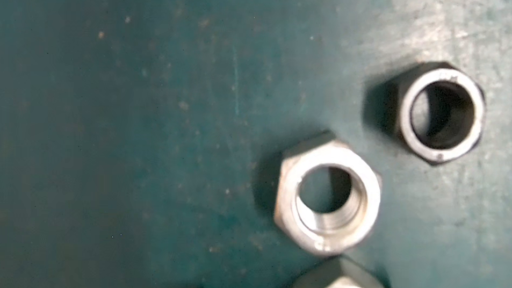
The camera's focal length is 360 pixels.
I need the width of the boxed silver nut seen at (440, 133).
2.0 cm
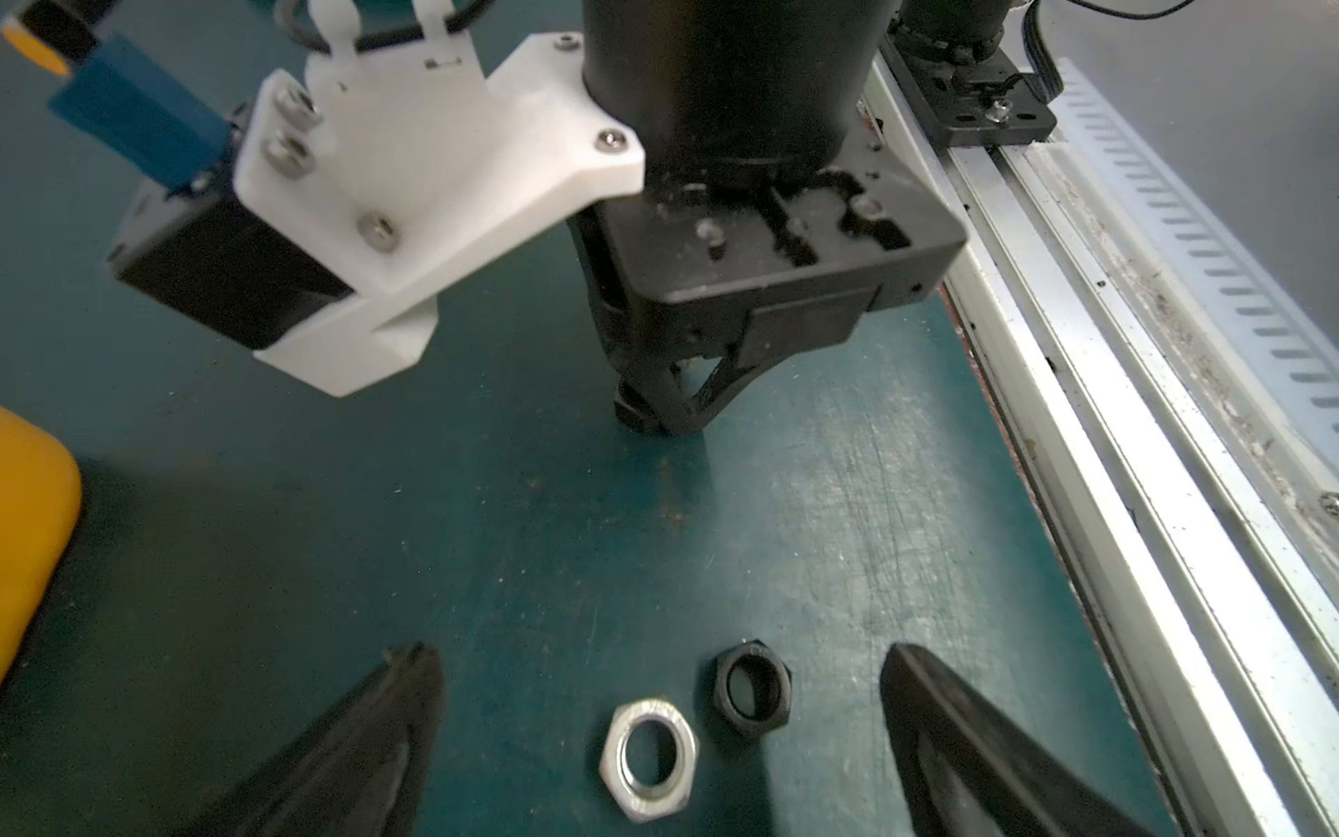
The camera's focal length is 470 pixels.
I need the width of the black nut seen at (755, 658).
2.2 cm
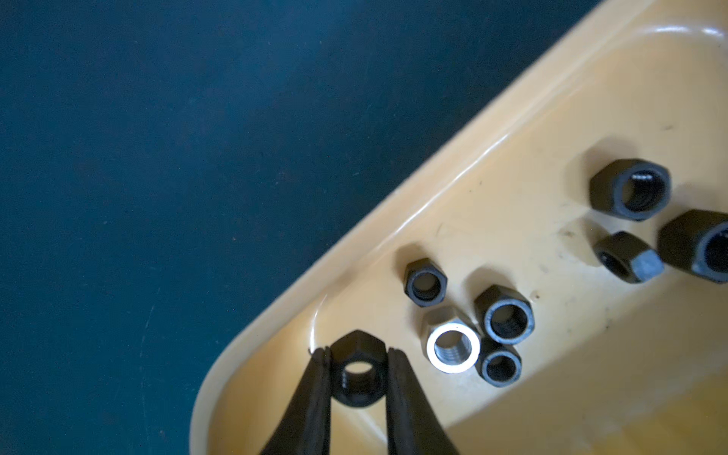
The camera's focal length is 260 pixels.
I need the width of the silver nut seen at (451, 342).
2.3 cm
